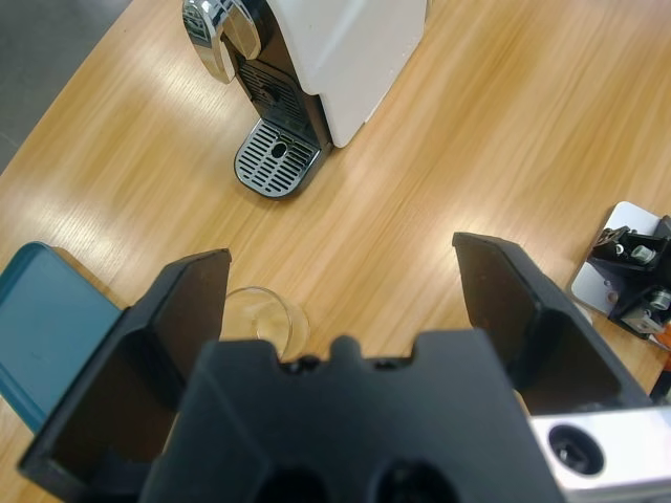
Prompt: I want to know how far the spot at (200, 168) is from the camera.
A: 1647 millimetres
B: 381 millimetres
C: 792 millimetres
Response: B

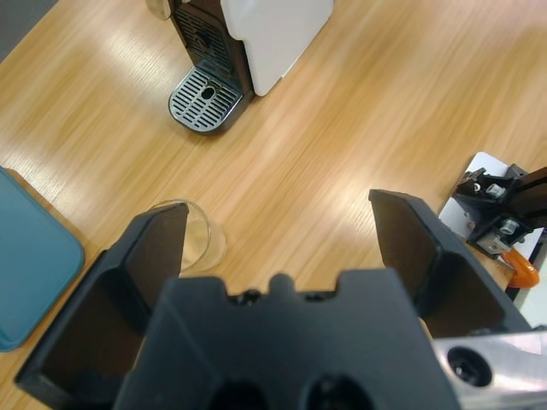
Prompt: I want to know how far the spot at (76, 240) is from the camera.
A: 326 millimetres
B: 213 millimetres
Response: A

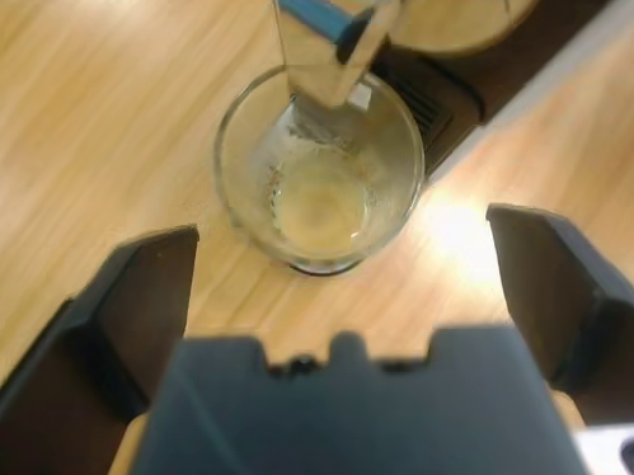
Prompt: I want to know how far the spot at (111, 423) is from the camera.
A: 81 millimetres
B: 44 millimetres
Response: A

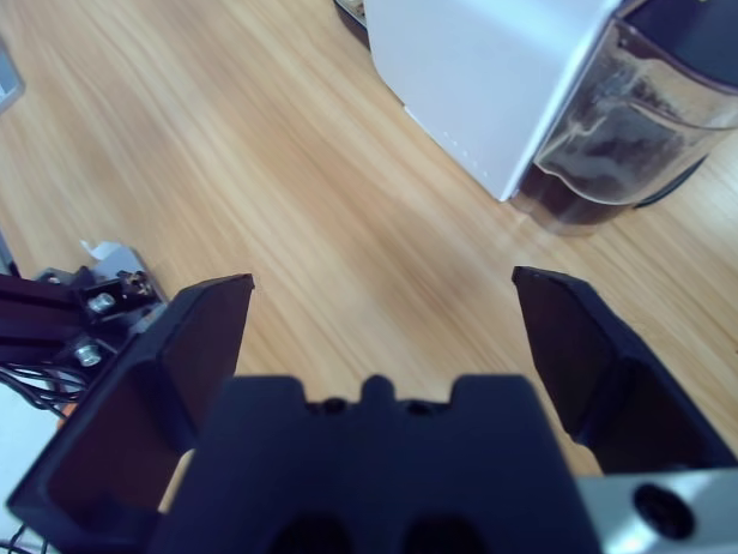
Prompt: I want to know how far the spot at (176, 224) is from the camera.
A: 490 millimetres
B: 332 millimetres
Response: B

